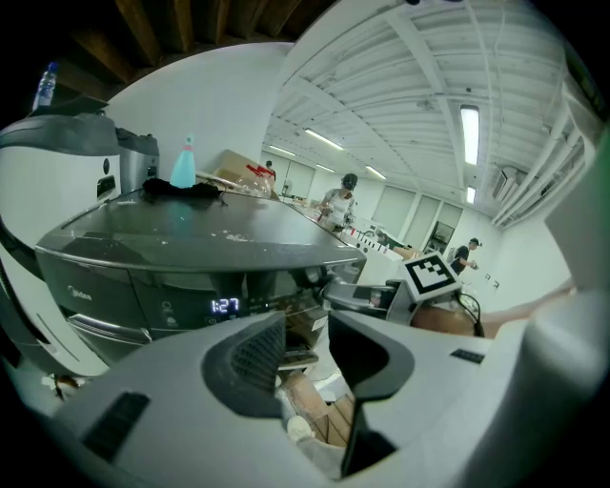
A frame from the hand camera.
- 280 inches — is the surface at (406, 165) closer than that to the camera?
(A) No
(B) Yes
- (B) Yes
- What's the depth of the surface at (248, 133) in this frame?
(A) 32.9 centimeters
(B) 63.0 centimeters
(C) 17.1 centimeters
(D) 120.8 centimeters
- (D) 120.8 centimeters
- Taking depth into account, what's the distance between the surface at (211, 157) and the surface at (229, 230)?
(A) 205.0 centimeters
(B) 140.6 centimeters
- (B) 140.6 centimeters
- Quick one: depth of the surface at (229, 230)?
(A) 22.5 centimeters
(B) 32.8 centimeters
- (A) 22.5 centimeters
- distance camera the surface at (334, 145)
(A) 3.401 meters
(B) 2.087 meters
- (A) 3.401 meters
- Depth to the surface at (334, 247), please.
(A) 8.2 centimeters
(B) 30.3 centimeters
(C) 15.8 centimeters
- (B) 30.3 centimeters
